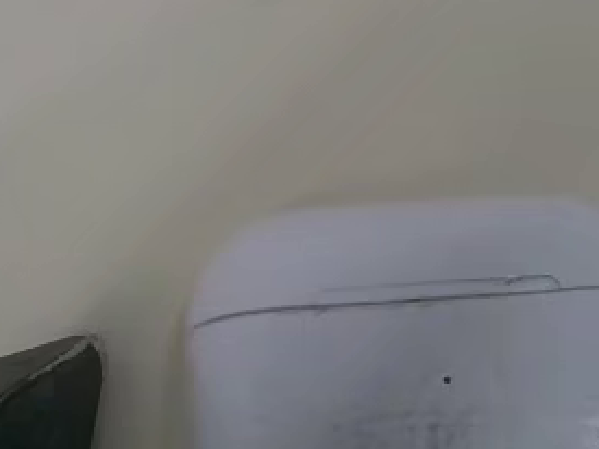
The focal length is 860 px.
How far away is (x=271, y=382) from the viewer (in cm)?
8.2

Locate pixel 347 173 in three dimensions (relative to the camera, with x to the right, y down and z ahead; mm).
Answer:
(7, -7, 117)

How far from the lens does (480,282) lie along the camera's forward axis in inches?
3.35

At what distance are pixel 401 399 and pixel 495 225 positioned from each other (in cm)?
2.2

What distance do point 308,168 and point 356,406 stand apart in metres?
0.04

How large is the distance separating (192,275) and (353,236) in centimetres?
2.8

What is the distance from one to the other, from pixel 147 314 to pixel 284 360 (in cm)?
3.1

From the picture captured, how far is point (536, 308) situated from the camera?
8.4cm

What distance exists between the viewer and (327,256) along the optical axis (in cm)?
8.8

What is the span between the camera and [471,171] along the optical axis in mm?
117

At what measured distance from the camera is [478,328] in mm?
83

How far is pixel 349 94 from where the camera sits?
4.83 inches

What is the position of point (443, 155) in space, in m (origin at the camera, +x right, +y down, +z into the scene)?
(0.020, -0.009, 0.118)

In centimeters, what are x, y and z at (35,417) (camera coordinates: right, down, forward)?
(-2.4, 1.8, 7.7)

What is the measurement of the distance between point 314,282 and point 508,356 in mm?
20

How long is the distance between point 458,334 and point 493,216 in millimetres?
15

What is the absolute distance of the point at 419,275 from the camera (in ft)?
0.28

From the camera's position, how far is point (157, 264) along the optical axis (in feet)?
0.36

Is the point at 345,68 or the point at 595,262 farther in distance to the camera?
the point at 345,68
